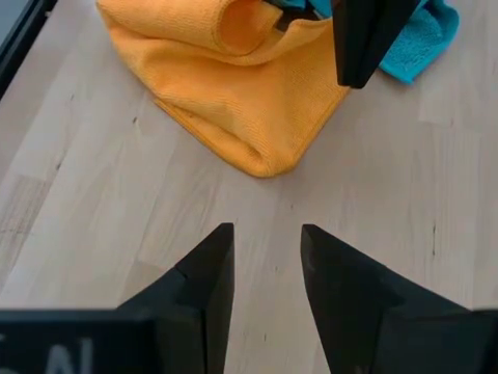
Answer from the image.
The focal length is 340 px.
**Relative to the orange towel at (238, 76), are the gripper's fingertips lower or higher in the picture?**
lower

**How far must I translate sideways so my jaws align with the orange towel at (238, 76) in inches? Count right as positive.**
-0.6

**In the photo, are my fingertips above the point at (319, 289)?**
yes

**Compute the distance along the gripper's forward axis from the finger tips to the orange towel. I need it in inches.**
7.8

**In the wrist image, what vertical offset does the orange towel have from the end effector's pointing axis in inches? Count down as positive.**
-1.7

